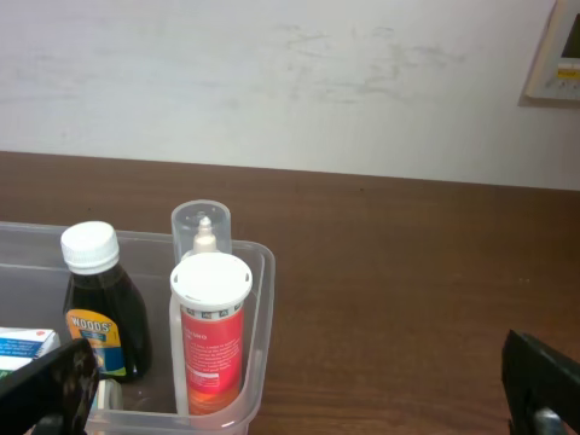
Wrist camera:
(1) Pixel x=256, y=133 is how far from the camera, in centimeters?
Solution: 60.3 centimeters.
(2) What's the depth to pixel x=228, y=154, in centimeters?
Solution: 61.9 centimeters.
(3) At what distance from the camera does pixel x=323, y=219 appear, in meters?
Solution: 0.501 meters.
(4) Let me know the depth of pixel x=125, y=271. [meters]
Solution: 0.255 meters.
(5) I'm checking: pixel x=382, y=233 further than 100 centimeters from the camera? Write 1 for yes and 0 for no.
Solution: 0
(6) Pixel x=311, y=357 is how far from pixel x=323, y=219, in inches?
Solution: 8.7 inches.
